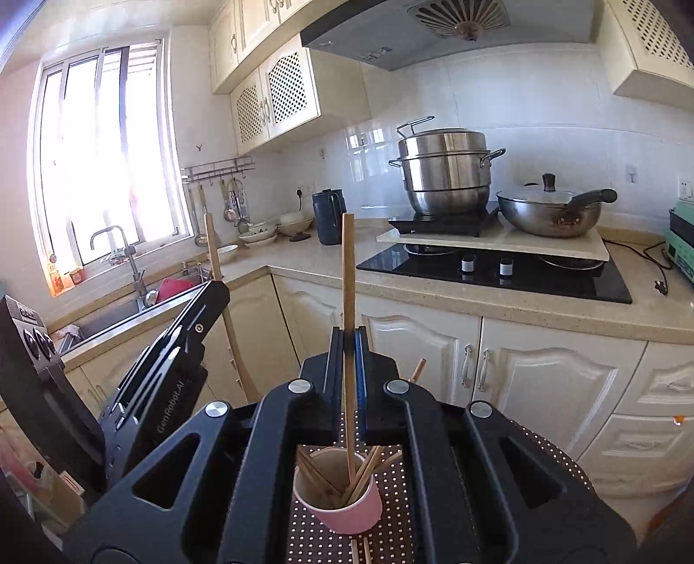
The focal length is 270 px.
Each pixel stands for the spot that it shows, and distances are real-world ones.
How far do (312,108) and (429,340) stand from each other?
37.02 inches

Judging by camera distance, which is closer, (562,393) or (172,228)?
(562,393)

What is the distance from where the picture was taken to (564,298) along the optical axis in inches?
16.58

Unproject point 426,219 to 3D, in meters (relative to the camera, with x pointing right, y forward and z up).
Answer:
(0.218, 0.719, 0.132)

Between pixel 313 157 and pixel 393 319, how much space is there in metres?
1.147

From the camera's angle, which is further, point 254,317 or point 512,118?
point 254,317

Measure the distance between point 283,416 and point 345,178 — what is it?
4.716ft

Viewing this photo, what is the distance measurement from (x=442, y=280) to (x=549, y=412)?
0.460 metres

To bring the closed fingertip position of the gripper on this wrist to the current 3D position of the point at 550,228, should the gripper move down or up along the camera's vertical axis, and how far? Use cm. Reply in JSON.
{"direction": "up", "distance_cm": 12.5}

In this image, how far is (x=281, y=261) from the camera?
105.9 centimetres

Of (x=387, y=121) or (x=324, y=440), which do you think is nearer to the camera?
(x=324, y=440)

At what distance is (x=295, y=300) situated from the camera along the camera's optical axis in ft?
3.313

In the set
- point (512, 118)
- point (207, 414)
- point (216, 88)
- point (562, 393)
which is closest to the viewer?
point (207, 414)

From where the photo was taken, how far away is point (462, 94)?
2.693 ft

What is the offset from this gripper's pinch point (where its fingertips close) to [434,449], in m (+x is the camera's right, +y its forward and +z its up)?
(0.019, -0.079, -0.007)

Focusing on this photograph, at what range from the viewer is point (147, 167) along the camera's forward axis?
1.114m

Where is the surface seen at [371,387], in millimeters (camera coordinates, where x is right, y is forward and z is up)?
(7, 81, -39)

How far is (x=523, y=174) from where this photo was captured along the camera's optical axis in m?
0.795

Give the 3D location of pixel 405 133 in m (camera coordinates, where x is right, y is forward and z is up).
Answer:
(0.188, 0.791, 0.437)

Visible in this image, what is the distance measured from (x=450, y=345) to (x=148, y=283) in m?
1.358

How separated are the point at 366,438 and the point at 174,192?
1602 millimetres

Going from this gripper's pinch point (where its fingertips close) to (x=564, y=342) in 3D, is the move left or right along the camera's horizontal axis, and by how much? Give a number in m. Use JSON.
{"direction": "right", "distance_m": 0.433}

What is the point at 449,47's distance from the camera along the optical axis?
2.323ft

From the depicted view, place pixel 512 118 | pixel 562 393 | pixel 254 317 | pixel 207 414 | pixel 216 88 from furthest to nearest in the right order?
pixel 216 88
pixel 254 317
pixel 512 118
pixel 562 393
pixel 207 414

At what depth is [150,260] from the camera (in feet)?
3.728

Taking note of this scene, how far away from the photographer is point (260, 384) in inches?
41.68

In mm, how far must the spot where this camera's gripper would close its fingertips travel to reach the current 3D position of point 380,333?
653
